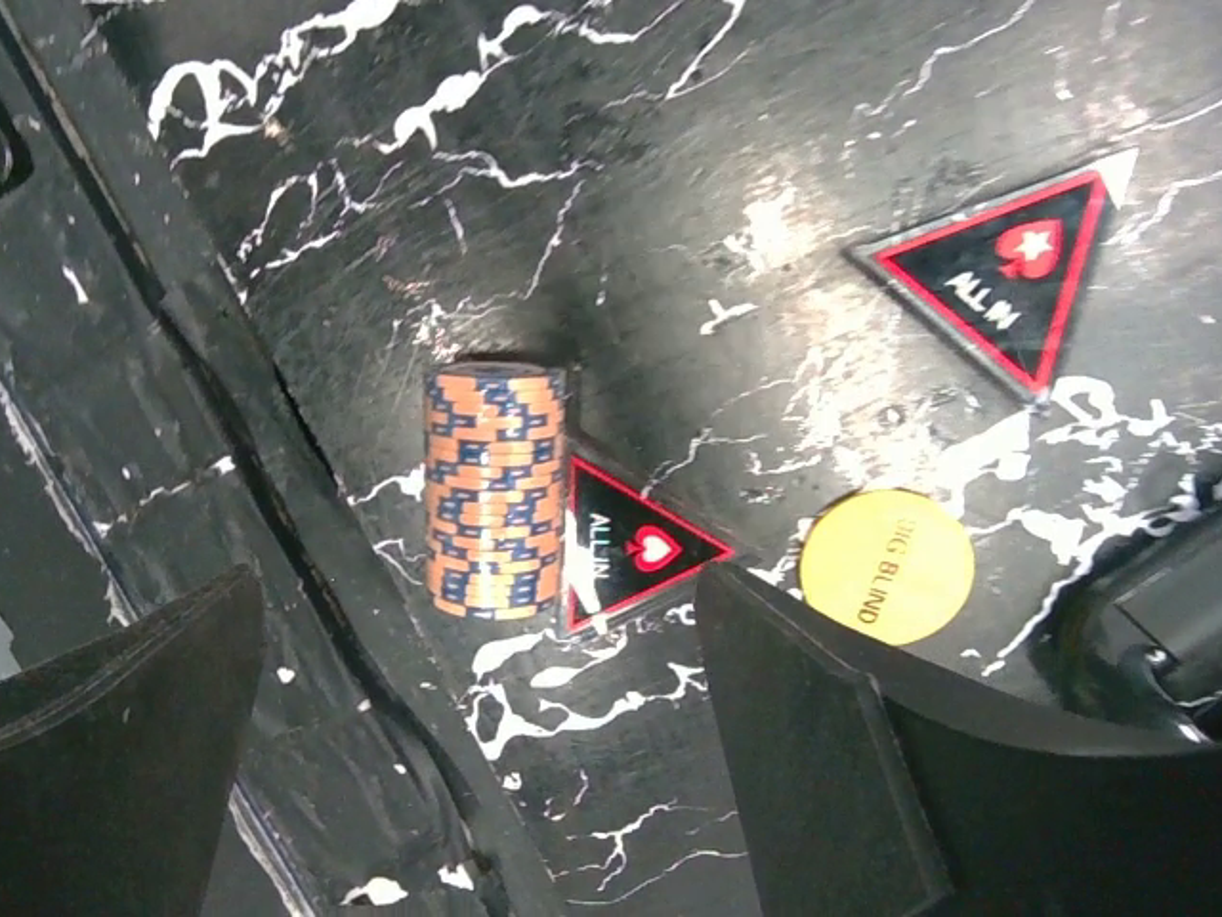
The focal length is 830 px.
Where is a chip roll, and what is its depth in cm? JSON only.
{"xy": [501, 491], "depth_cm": 22.2}
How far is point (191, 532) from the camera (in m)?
0.289
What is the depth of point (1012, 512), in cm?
23.7
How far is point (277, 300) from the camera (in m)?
0.262
